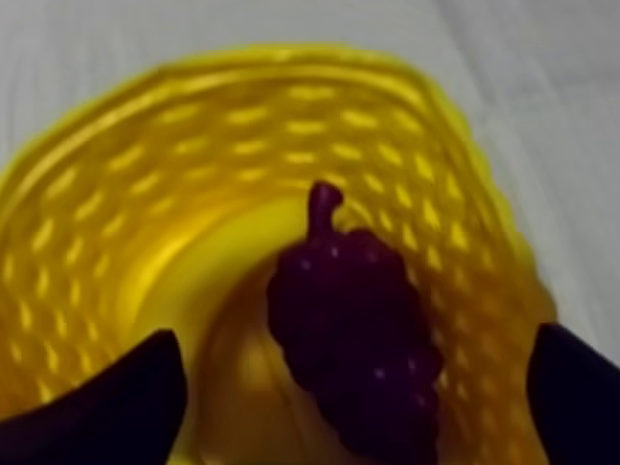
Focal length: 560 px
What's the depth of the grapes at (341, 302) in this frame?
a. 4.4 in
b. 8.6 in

b.

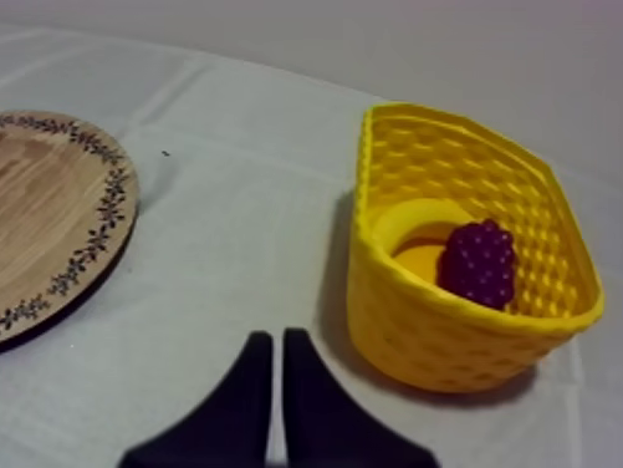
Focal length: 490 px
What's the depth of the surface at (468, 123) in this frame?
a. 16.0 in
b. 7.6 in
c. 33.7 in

a.

